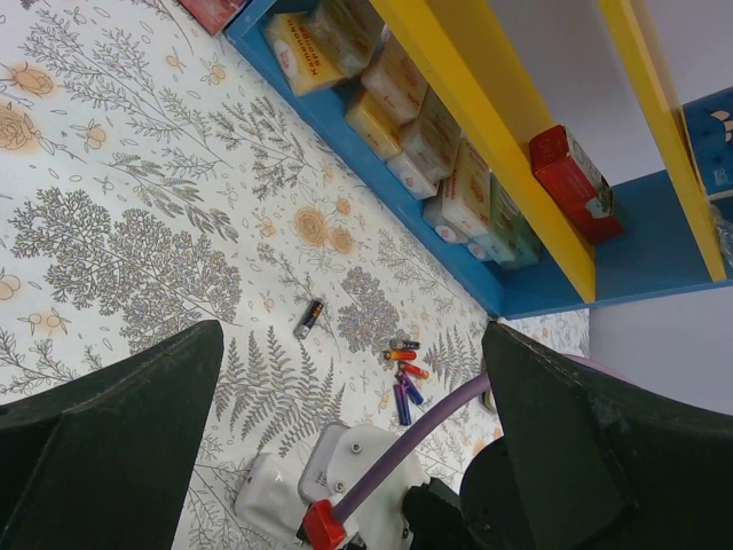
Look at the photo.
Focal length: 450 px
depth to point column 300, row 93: 432 mm
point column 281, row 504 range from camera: 324 mm
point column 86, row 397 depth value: 85 mm
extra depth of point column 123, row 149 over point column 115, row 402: 229 mm
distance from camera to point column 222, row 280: 351 mm
